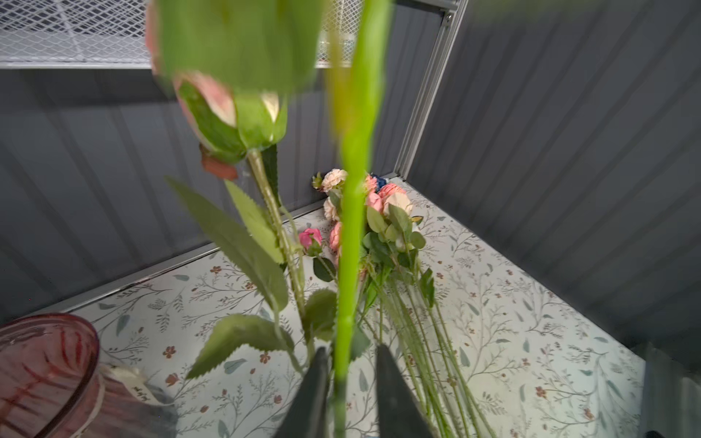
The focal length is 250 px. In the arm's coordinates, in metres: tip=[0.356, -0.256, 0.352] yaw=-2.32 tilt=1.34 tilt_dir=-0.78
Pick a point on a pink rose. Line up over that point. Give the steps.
Pink rose: pixel (373, 201)
Spot straight below the gripper: (349, 361)
Gap right in the image: about 0.086 m
Gap up in the image: about 0.391 m
Image right, in the arm's axes = (cos(yaw), sin(yaw)) = (cos(-2.32), sin(-2.32)) = (-0.681, -0.732)
Image up, in the arm's axes = (-sin(yaw), cos(yaw)) = (0.732, -0.681)
Move = gap right * image right + gap up * image up = 0.086 * (-0.681, -0.732) + 0.391 * (0.732, -0.681) = (0.228, -0.329) m
New position = tip + move = (0.356, -0.256) + (0.228, -0.329) = (0.584, -0.585) m
Distance to move = sqrt(0.228^2 + (-0.329)^2) = 0.400 m
Already lined up (within 0.02 m)? 0.400 >= 0.02, so no
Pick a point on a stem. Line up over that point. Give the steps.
Stem: pixel (254, 154)
Spot straight below the gripper: (349, 361)
Gap right in the image: about -0.050 m
Gap up in the image: about 0.064 m
Image right, in the arm's axes = (cos(yaw), sin(yaw)) = (cos(-2.32), sin(-2.32)) = (-0.681, -0.732)
Image up, in the arm's axes = (-sin(yaw), cos(yaw)) = (0.732, -0.681)
Move = gap right * image right + gap up * image up = -0.050 * (-0.681, -0.732) + 0.064 * (0.732, -0.681) = (0.081, -0.007) m
New position = tip + move = (0.356, -0.256) + (0.081, -0.007) = (0.437, -0.263) m
Distance to move = sqrt(0.081^2 + (-0.007)^2) = 0.081 m
Already lined up (within 0.02 m)? 0.081 >= 0.02, so no
